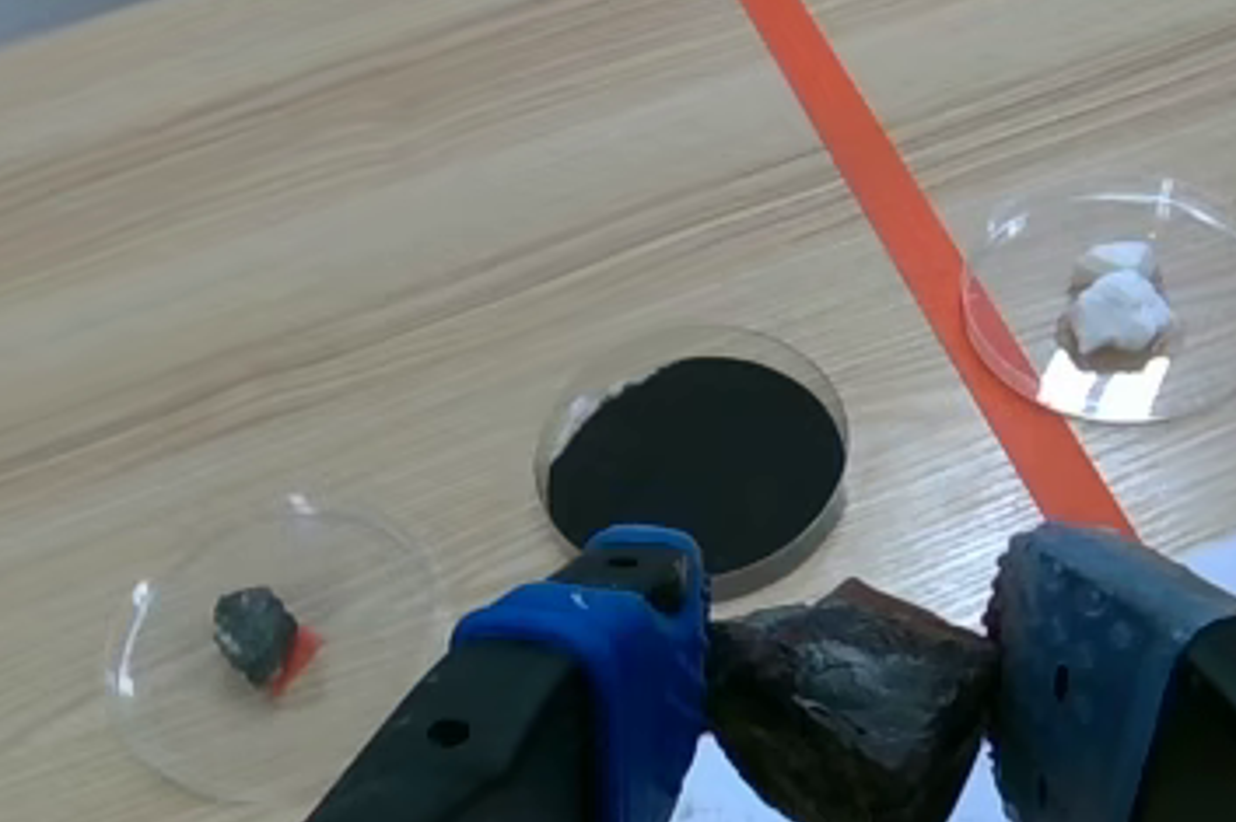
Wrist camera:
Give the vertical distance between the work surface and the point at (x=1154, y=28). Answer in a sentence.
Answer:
Its height is 0 mm.
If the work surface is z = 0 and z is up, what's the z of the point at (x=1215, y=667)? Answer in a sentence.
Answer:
It's 215 mm up.
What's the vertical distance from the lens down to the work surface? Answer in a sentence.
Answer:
The camera is at 313 mm.
